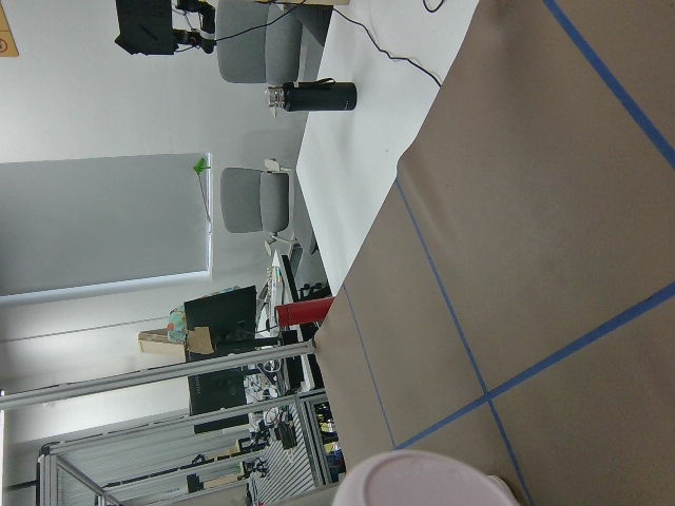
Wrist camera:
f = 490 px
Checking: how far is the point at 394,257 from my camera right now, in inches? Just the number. 35.9
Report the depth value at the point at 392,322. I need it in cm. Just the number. 95.7
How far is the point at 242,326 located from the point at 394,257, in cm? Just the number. 153.6
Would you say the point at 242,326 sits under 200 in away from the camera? Yes.
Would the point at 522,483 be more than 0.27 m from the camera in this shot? Yes.
